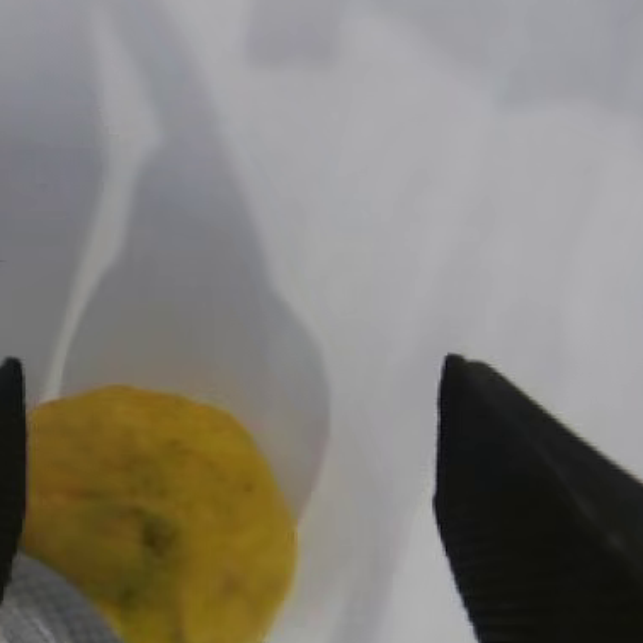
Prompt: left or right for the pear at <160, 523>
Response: Left.

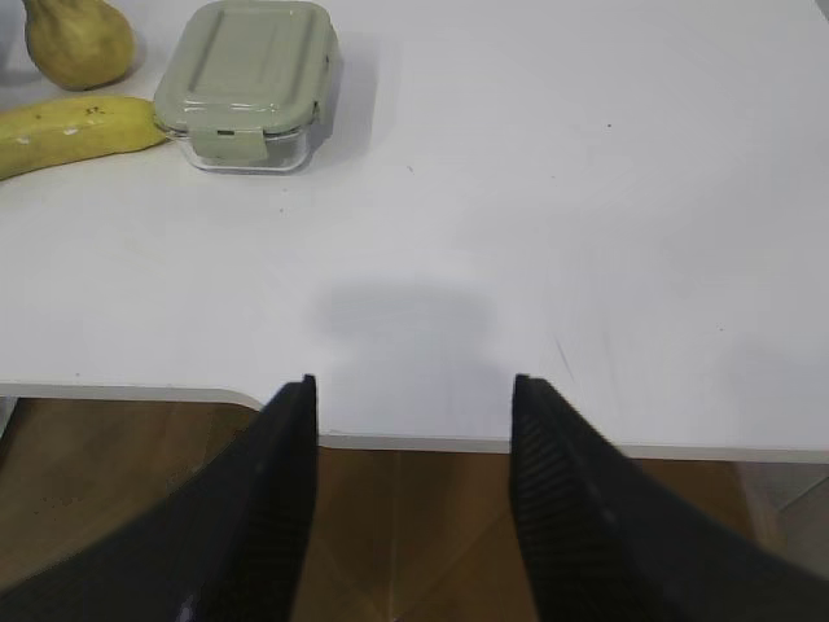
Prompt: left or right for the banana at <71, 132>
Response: Left.

